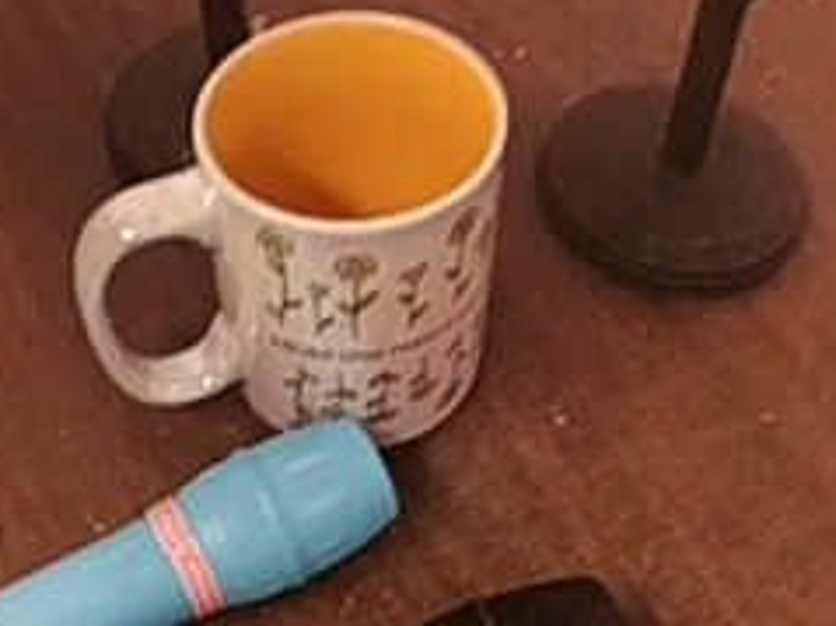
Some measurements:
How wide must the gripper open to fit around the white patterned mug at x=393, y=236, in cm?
roughly 10.4 cm
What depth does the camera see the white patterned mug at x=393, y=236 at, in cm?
roughly 30.2 cm
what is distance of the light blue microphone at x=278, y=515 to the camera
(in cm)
roughly 34.1 cm
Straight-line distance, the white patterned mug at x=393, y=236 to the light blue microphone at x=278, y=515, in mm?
roughly 92 mm
